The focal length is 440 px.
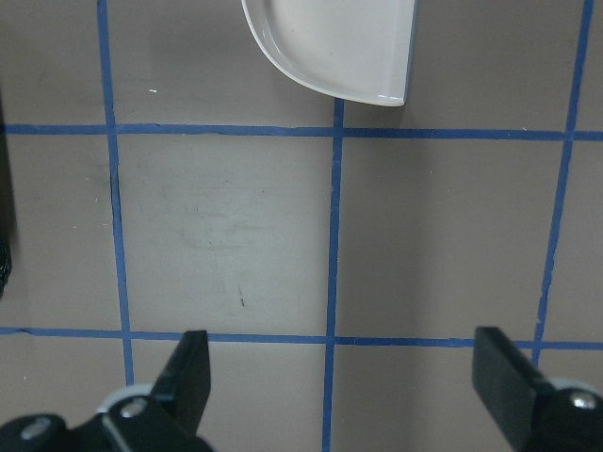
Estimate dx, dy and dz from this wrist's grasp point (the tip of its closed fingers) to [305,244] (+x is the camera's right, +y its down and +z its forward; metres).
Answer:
(-0.015, -0.017, 0.328)

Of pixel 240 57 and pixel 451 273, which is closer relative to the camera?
pixel 240 57

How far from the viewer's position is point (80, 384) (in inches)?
20.97

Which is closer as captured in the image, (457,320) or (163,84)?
(163,84)

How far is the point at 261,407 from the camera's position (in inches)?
21.00

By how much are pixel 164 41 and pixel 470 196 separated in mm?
355

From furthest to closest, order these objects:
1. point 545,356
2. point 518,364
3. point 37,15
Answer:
point 545,356 > point 37,15 > point 518,364

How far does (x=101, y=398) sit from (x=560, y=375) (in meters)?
0.550

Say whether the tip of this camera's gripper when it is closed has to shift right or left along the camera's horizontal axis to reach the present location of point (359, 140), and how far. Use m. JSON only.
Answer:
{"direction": "right", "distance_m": 0.041}

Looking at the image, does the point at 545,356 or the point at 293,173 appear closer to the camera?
the point at 293,173

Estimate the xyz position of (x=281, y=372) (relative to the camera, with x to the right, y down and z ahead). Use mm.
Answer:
(-33, 175, 523)

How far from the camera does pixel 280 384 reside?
0.526m

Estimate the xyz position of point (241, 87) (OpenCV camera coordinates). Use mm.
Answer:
(-69, -142, 452)

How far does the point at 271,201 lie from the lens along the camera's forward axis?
47.7cm

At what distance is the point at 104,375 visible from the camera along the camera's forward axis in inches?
20.84

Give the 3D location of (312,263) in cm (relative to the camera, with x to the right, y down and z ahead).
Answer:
(0.4, 4.3, 49.1)

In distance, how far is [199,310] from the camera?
0.508 metres

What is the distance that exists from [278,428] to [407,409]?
159mm

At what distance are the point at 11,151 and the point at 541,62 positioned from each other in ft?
1.832

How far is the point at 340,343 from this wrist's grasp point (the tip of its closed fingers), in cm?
36.8

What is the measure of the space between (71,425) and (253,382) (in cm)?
22.8

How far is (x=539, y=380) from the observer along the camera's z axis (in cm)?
10.9

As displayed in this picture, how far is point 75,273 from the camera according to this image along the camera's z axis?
50.1 cm

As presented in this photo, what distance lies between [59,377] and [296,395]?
28.7cm

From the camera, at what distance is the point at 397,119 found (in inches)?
17.90

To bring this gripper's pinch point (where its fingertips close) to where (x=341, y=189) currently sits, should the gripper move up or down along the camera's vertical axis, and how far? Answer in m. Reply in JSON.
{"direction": "up", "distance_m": 0.076}

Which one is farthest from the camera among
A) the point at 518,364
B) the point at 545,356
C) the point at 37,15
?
the point at 545,356
